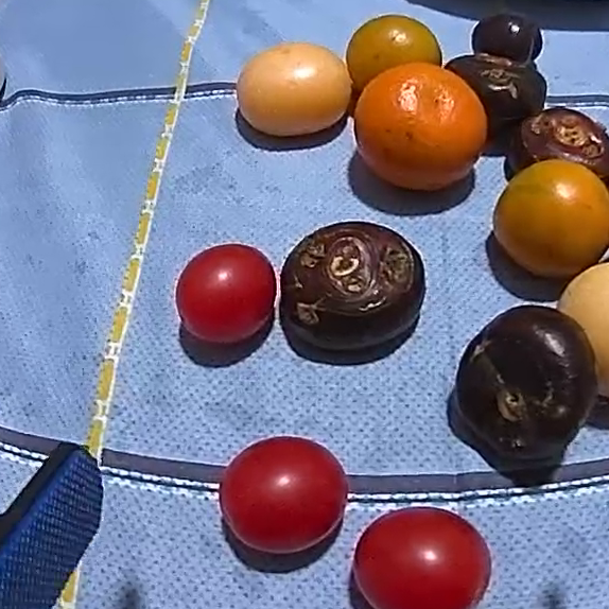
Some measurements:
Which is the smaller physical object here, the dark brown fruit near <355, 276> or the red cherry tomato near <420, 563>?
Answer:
the red cherry tomato
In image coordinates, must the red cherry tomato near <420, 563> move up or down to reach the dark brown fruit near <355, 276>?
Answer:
up
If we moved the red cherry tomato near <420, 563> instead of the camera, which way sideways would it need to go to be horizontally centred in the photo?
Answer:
left
